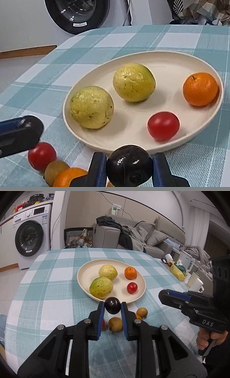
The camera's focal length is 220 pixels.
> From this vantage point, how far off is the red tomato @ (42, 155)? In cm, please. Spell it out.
twenty centimetres
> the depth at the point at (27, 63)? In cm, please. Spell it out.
one hundred eighty centimetres
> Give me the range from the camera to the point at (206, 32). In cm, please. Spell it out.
forty-two centimetres
